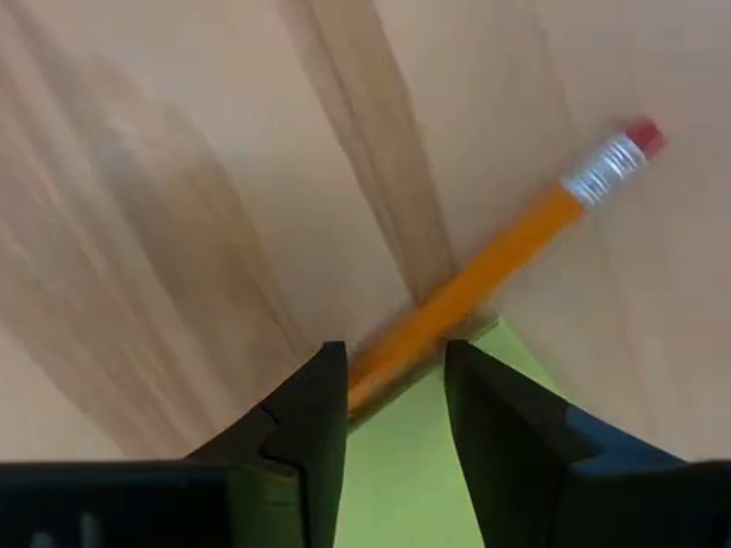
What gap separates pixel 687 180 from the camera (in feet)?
0.384

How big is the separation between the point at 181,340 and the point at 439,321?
0.209 ft

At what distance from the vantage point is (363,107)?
4.21 inches

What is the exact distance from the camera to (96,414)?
12.7 cm

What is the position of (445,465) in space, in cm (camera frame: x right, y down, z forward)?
(2.0, 4.9, 12.7)

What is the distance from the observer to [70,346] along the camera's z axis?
120 millimetres

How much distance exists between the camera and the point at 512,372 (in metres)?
0.089

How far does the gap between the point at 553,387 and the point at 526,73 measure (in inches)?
3.13

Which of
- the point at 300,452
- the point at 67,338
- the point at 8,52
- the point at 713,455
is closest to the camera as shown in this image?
the point at 300,452

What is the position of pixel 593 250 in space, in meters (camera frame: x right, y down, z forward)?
(0.055, -0.006, 0.121)

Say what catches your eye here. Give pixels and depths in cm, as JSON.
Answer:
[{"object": "orange pencil", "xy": [498, 261], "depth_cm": 11.7}]

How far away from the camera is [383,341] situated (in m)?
0.123

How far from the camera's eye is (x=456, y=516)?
133mm

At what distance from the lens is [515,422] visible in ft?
0.233

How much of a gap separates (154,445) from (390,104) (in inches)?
4.20

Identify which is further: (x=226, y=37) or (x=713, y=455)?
(x=713, y=455)

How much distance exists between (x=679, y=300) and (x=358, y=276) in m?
0.082

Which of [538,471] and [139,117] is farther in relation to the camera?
[139,117]
